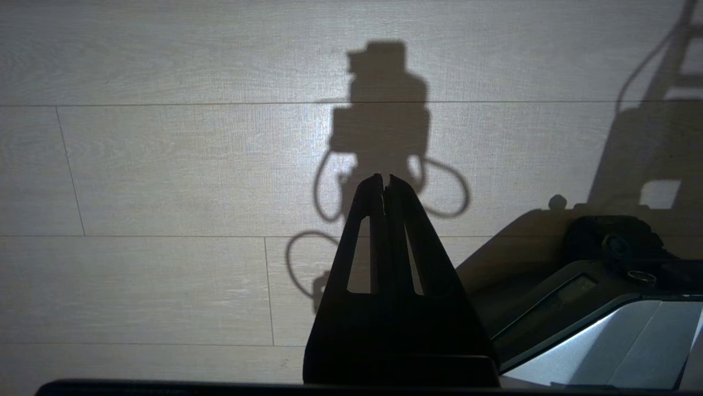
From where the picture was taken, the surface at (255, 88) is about 49.3 centimetres away.
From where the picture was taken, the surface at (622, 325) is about 30.2 centimetres away.
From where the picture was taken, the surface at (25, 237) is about 56.5 centimetres away.
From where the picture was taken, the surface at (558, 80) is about 48.2 centimetres away.
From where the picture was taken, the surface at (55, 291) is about 59.0 centimetres away.
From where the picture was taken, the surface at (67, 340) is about 61.5 centimetres away.
